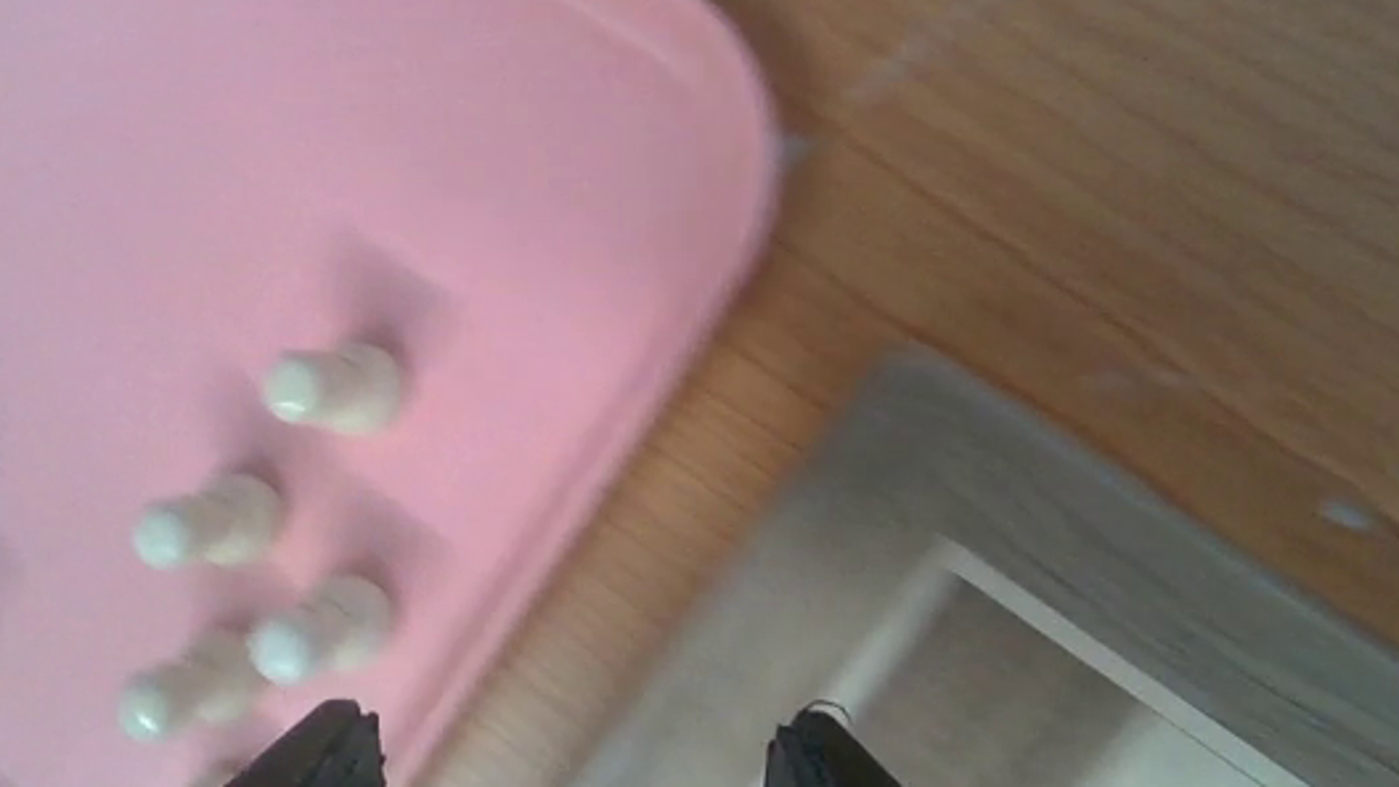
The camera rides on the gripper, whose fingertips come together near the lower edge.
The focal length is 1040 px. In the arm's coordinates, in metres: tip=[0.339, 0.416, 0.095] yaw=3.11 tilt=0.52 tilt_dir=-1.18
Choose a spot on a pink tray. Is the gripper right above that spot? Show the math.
Pink tray: pixel (141, 80)
Spot straight below the gripper: (673, 641)
Offset right in the image ≈ -0.102 m
Offset up in the image ≈ 0.094 m
Image right, in the arm's axes = (cos(yaw), sin(yaw)) = (cos(3.11), sin(3.11)) = (-1.000, 0.032)
Image up, in the arm's axes = (-sin(yaw), cos(yaw)) = (-0.032, -1.000)
Move = offset right × image right + offset up × image up = -0.102 × (-1.000, 0.032) + 0.094 × (-0.032, -1.000) = (0.099, -0.097) m
Target = tip + move = (0.339, 0.416) + (0.099, -0.097) = (0.438, 0.319) m
Distance to move = √(0.099² + (-0.097)²) = 0.139 m
Lined up (within 0.02 m)? 0.139 ≥ 0.02, so no
